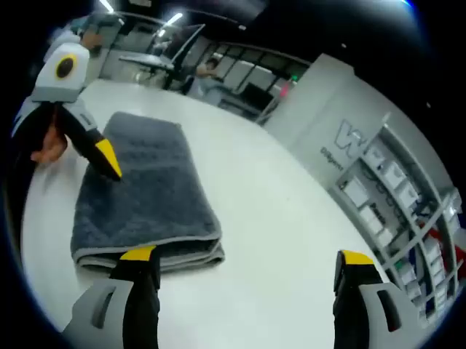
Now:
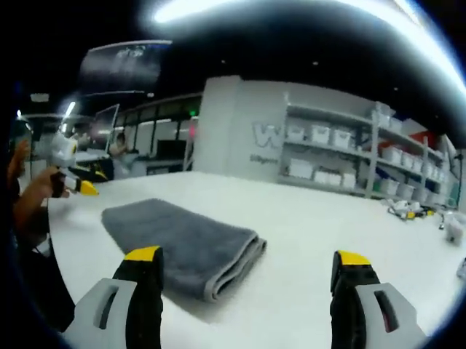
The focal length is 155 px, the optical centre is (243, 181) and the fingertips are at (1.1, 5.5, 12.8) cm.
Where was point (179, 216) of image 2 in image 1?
[171, 154]
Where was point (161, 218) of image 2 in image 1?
[154, 147]
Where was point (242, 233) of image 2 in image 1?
[205, 223]
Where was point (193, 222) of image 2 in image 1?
[176, 170]
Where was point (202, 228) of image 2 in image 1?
[176, 184]
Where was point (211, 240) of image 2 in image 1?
[164, 205]
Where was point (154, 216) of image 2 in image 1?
[151, 141]
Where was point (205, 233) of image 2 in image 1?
[171, 192]
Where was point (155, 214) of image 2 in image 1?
[155, 140]
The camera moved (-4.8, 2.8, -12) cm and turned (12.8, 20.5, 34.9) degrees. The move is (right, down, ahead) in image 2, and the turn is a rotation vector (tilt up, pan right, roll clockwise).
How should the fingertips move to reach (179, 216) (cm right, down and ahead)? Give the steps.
In image 1: (171, 154)
Lens distortion: small
Without the rotation = (171, 154) rotated by (-12.8, -20.5, -34.9) degrees = (95, 265)
Parallax in x = 95 - 179 = -84 px
Pixels from centre = 95 - 243 = -148 px
Depth = (focal length × move right - pixels from centre × move ahead) / parallax = (155 × (-4.8) - (-148) × (-12)) / (-84) = (-744 - 1776) / (-84) = -2520 / (-84) = 30.0 cm
Right of the camera ≈ -13.4 cm
Down from the camera ≈ 7.3 cm
Offset = (right, down, depth) - fingertips = (-13.4, 7.3, 30.0) - (1.1, 5.5, 12.8) = (-14.5, 1.8, 17.2) cm
If I closed now, would that point be between the fingertips? no
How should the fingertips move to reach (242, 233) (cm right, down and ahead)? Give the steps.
In image 1: (205, 223)
Lens distortion: small
Without the rotation = (205, 223) rotated by (-12.8, -20.5, -34.9) degrees = (187, 308)
Parallax in y = 308 - 233 = 75 px
Pixels from centre = 308 - 181 = 127 px
Depth = (focal length × move down - pixels from centre × move ahead) / parallax = (155 × 2.8 - 127 × (-12)) / 75 = (434 - (-1524)) / 75 = 1958 / 75 = 26.1 cm
Right of the camera ≈ -0.1 cm
Down from the camera ≈ 9.0 cm
Offset = (right, down, depth) - fingertips = (-0.1, 9.0, 26.1) - (1.1, 5.5, 12.8) = (-1.2, 3.5, 13.3) cm
If I closed now, would that point be between the fingertips? no
